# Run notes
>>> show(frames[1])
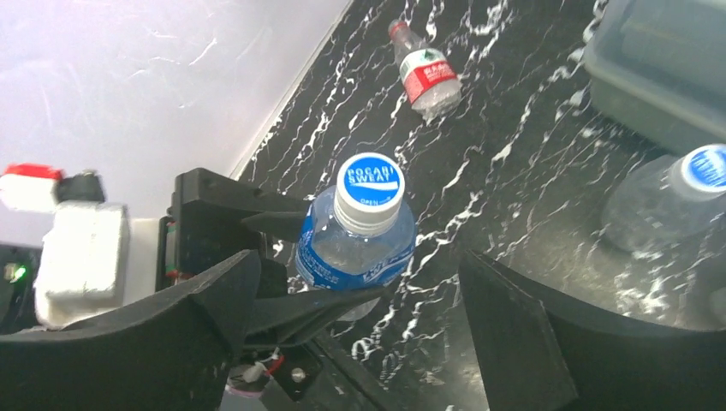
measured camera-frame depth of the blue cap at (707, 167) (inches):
8.8
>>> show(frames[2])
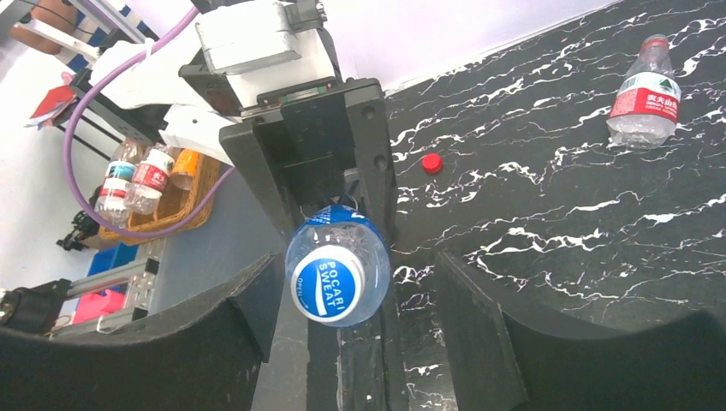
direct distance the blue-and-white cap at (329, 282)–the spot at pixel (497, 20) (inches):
28.1
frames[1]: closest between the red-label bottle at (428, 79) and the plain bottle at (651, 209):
plain bottle
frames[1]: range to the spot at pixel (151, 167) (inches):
24.8
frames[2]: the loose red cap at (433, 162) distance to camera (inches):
23.9
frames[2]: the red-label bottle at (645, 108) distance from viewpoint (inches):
18.0
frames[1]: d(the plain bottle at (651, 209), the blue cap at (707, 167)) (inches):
2.4
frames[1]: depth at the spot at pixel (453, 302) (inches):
18.7
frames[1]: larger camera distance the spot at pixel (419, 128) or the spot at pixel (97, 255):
spot at pixel (419, 128)
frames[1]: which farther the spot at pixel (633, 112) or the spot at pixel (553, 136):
spot at pixel (553, 136)
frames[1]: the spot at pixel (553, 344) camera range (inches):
3.0
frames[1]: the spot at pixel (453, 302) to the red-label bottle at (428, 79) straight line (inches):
11.8
